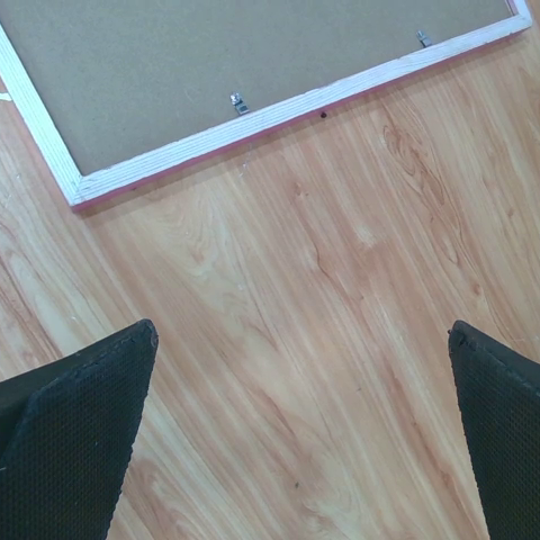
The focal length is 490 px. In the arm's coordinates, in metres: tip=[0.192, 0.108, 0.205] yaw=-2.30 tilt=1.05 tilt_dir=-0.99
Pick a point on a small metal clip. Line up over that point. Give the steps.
Small metal clip: pixel (240, 106)
Where the gripper would land: (192, 327)
Gap right in the image ≈ 0.024 m
Gap up in the image ≈ 0.154 m
Image right, in the arm's axes = (cos(yaw), sin(yaw)) = (cos(-2.30), sin(-2.30)) = (-0.666, -0.746)
Image up, in the arm's axes = (-sin(yaw), cos(yaw)) = (0.746, -0.666)
Move = gap right · image right + gap up · image up = 0.024 · (-0.666, -0.746) + 0.154 · (0.746, -0.666) = (0.099, -0.120) m
Goal = tip + move = (0.192, 0.108) + (0.099, -0.120) = (0.291, -0.012) m
Length of the move = √(0.099² + (-0.120)²) = 0.156 m
Lined up before the move (within 0.02 m)? 0.156 ≥ 0.02, so no
